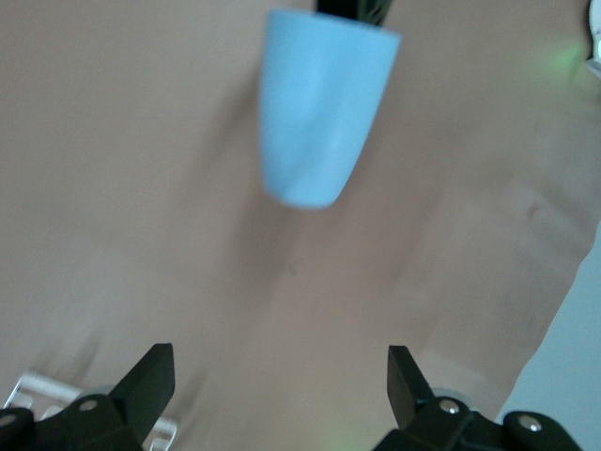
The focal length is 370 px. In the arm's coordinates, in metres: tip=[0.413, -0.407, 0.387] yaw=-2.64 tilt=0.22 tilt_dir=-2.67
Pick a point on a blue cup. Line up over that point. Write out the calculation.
Blue cup: at (329, 63)
Spot straight below the gripper: (239, 248)
Offset right in the image ≈ 0.035 m
Offset up in the image ≈ 0.144 m
Image right, in the arm's axes = (cos(yaw), sin(yaw)) = (cos(-2.64), sin(-2.64)) = (-0.877, -0.481)
Image up, in the arm's axes = (-sin(yaw), cos(yaw)) = (0.481, -0.877)
Move = offset right × image right + offset up × image up = 0.035 × (-0.877, -0.481) + 0.144 × (0.481, -0.877) = (0.039, -0.143) m
New position = tip + move = (0.413, -0.407) + (0.039, -0.143) = (0.452, -0.550) m
Distance to move = √(0.039² + (-0.143)²) = 0.148 m
Lined up before moving (within 0.02 m)? 0.148 ≥ 0.02, so no
